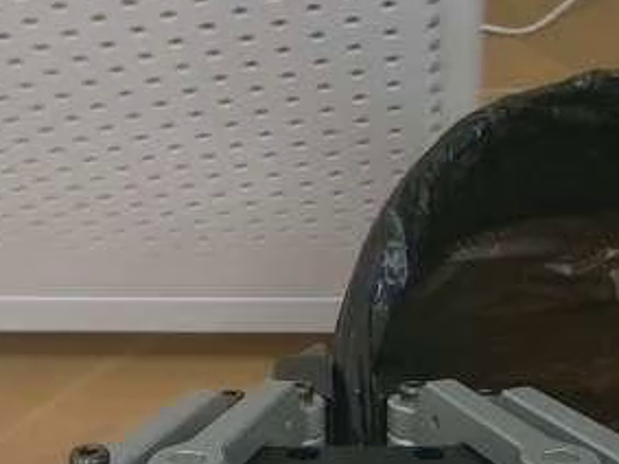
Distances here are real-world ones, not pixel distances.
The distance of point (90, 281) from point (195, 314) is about 7.3 cm.
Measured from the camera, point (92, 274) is 56.3 cm away.
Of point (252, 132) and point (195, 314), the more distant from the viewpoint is point (195, 314).
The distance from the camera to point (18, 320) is 61.2 cm.
